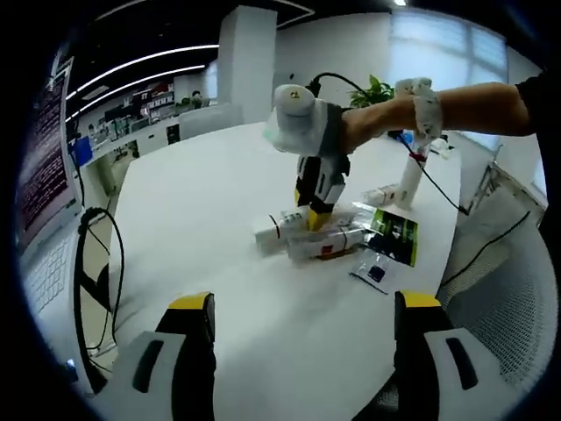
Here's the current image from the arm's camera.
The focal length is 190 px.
camera depth of the spot at (x=370, y=281) (centimetres) ... 22.9
the spot at (x=362, y=316) distance to camera (centimetres) ... 19.2
front-most of the spot at (x=270, y=160), the spot at (x=358, y=346) ... spot at (x=358, y=346)
